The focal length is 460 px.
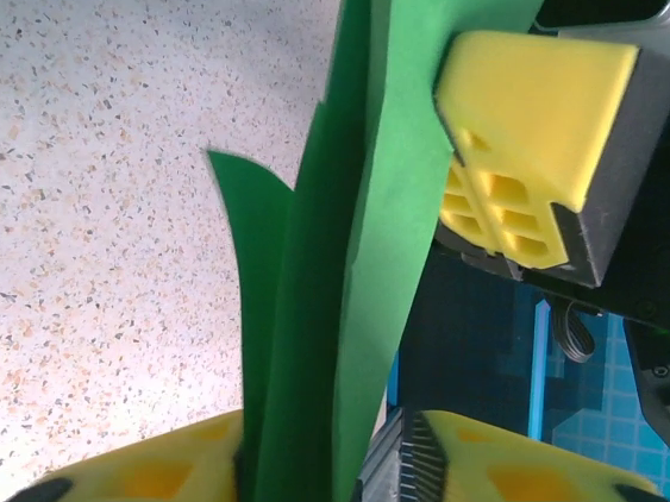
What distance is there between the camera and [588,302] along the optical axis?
13.3 cm

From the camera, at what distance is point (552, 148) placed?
91 millimetres

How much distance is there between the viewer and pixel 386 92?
0.080m

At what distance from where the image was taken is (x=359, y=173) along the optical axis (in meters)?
0.080

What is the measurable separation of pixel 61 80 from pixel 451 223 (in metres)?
0.178

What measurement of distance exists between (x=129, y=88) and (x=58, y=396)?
151 mm

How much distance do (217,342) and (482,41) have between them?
0.262 meters

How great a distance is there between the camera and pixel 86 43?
0.691 feet

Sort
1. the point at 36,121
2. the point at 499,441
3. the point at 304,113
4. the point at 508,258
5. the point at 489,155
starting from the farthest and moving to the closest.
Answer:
the point at 304,113
the point at 36,121
the point at 508,258
the point at 489,155
the point at 499,441

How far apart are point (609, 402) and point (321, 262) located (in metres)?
0.681

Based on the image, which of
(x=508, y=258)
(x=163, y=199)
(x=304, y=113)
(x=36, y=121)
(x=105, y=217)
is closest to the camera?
(x=508, y=258)

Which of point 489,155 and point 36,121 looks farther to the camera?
point 36,121

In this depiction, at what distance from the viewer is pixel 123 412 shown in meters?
0.237

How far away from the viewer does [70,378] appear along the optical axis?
0.685 feet

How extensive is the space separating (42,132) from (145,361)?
12.5 centimetres

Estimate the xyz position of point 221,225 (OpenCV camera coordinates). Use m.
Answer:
(-0.075, -0.017, 0.308)

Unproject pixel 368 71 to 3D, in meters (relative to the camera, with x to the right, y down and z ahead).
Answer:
(0.006, -0.031, 0.080)

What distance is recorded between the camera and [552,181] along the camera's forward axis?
3.61 inches

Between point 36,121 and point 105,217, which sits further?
point 105,217

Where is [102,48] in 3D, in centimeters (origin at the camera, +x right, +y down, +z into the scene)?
(-10.9, -9.6, 21.9)

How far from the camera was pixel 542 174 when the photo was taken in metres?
0.092

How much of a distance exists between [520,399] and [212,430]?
0.705m
